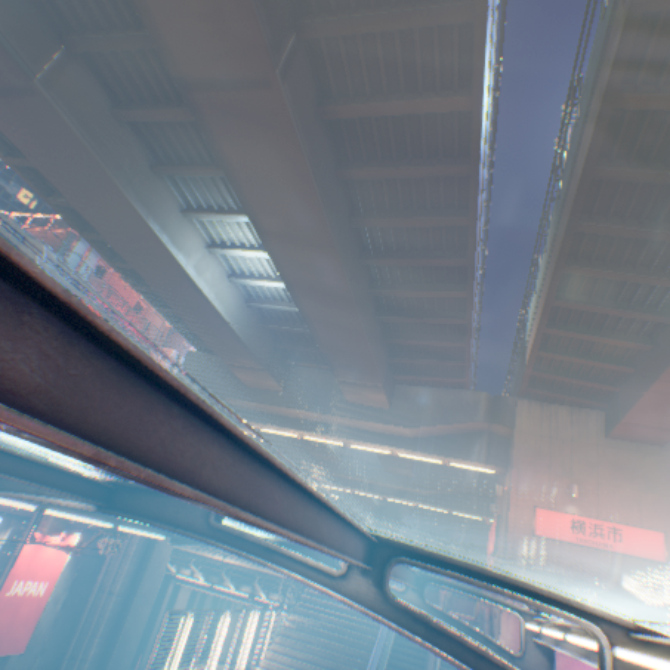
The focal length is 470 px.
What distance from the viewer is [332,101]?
10.2 m

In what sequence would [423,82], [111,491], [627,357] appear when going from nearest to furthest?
[111,491] < [423,82] < [627,357]

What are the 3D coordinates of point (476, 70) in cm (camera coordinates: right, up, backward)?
(269, 500, -864)

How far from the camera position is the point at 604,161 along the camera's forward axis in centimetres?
998

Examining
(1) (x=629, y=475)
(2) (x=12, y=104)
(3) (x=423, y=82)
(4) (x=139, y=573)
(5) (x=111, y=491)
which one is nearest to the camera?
(5) (x=111, y=491)

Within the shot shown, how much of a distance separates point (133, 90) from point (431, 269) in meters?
9.46

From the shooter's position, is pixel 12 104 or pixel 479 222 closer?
pixel 12 104

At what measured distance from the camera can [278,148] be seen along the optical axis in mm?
9692

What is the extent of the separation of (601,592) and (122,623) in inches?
780

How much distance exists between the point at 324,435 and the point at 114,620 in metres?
11.9

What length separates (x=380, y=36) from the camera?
8.80 metres

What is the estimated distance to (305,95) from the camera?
943 centimetres

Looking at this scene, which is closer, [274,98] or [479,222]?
[274,98]

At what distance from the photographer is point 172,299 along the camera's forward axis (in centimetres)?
1756

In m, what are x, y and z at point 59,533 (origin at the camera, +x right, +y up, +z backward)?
(-9.80, -7.06, -17.67)

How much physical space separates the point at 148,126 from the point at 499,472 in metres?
19.9

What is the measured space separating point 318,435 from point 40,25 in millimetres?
19127

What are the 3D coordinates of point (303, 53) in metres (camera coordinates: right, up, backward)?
(-0.59, 5.52, -9.14)

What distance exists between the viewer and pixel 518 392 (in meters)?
20.9

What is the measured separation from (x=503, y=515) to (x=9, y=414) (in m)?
22.6

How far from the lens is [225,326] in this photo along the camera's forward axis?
18530 mm

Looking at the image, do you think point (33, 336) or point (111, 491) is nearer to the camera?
point (33, 336)

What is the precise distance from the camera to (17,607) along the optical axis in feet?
61.4
